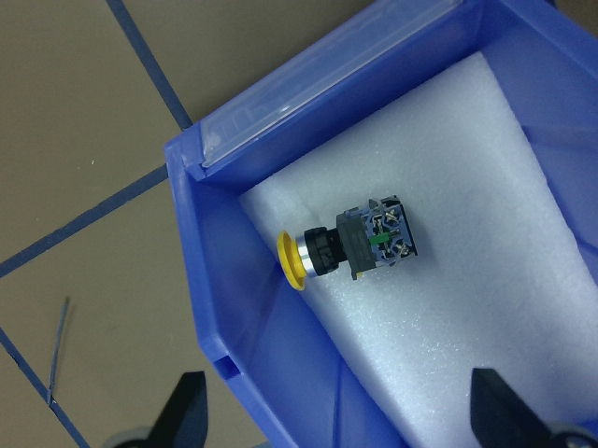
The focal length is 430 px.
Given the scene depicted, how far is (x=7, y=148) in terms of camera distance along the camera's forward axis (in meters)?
0.322

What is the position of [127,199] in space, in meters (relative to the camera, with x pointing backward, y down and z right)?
(-0.320, -0.018, -0.130)

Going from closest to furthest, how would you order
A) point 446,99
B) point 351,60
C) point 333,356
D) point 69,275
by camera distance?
point 351,60, point 446,99, point 333,356, point 69,275

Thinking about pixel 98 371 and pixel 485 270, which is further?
pixel 98 371

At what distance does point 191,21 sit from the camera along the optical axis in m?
0.289

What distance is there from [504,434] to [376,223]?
0.144 m

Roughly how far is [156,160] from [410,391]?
246 millimetres

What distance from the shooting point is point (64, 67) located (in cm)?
30.4

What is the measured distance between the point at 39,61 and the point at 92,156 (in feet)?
0.242

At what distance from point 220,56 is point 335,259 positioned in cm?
15.9

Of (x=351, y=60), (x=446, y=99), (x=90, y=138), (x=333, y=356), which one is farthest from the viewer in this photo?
(x=90, y=138)

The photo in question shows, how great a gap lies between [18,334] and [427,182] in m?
0.351

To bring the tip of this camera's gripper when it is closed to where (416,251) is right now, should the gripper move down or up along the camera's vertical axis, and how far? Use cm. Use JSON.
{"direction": "up", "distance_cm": 4.1}

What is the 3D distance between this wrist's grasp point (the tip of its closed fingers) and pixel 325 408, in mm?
94

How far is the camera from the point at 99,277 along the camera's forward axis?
1.122ft

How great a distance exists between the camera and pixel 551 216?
26.7cm

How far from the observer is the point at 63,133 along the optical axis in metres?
0.316

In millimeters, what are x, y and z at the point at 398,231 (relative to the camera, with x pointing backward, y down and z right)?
(-251, 4, 55)

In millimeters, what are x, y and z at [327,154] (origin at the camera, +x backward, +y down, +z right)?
(-276, -44, 16)

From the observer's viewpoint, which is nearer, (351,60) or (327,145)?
(351,60)

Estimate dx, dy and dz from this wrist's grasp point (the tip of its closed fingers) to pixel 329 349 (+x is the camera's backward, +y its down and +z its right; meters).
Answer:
(-0.131, 0.027, 0.006)

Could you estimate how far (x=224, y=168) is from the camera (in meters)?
0.247

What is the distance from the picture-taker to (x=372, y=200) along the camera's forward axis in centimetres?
27.1

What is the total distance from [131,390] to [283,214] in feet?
0.704

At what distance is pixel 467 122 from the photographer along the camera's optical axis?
0.260 meters

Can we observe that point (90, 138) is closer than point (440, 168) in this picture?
No

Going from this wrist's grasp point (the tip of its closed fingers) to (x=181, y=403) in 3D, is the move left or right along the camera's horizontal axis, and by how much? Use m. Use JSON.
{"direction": "left", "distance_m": 0.047}
